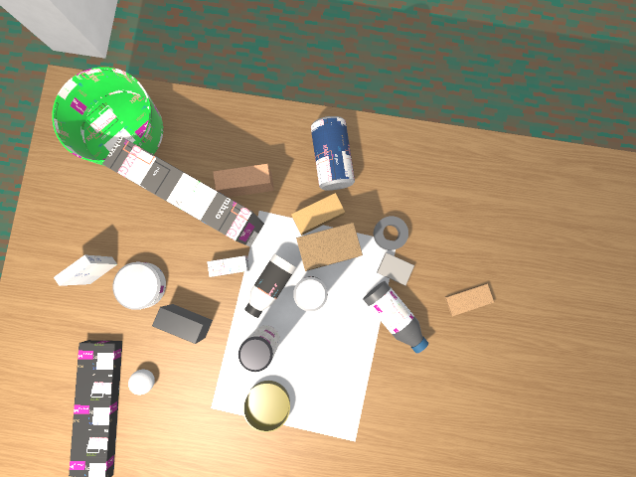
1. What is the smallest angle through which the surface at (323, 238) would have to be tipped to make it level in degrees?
0°.
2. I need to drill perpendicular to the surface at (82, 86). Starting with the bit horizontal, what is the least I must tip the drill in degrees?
6°.
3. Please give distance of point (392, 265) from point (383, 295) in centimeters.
7.1 centimeters.
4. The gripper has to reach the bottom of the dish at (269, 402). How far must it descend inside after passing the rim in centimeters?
1.9 centimeters.
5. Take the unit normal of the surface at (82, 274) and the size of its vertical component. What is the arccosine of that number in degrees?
89°.
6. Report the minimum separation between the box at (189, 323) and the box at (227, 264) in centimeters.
7.4 centimeters.
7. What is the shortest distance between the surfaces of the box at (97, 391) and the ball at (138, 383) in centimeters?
2.7 centimeters.
